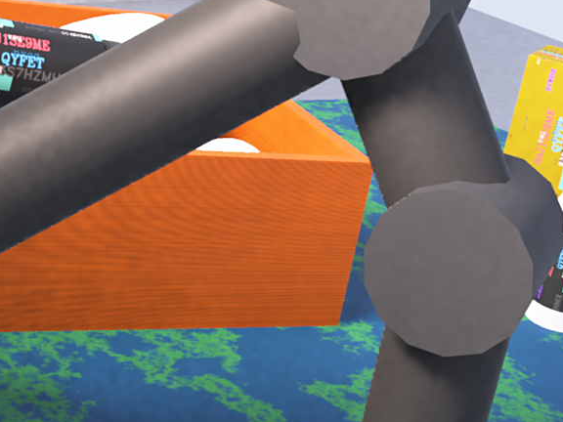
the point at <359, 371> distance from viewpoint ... 0.844 meters
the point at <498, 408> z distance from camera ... 0.832 meters
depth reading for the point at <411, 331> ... 0.577 meters
